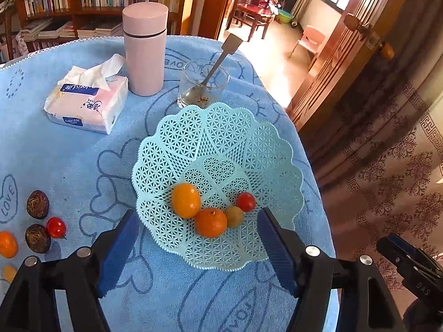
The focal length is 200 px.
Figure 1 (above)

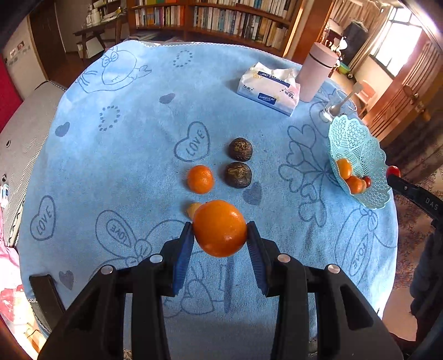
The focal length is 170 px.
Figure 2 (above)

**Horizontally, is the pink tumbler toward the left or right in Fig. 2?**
right

